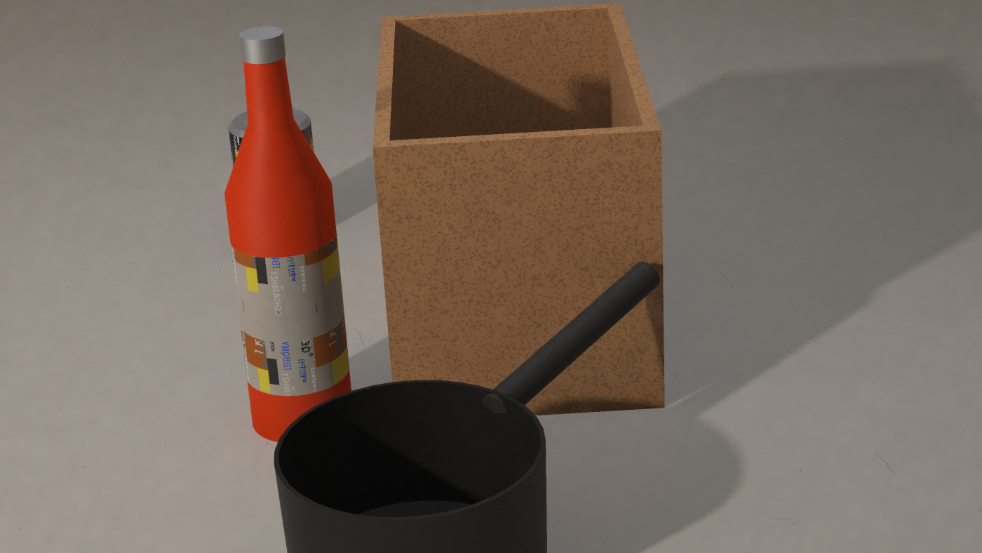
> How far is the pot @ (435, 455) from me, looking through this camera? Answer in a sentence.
The image puts the pot @ (435, 455) at a depth of 125 cm.
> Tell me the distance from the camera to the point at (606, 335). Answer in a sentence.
Measured from the camera, the point at (606, 335) is 134 cm away.
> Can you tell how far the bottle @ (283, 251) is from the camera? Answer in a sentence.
The distance between the lens and the bottle @ (283, 251) is 128 cm.
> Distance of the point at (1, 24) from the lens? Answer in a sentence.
The point at (1, 24) lies at roughly 233 cm from the camera.
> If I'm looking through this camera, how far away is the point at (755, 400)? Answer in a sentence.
Measured from the camera, the point at (755, 400) is 137 cm away.
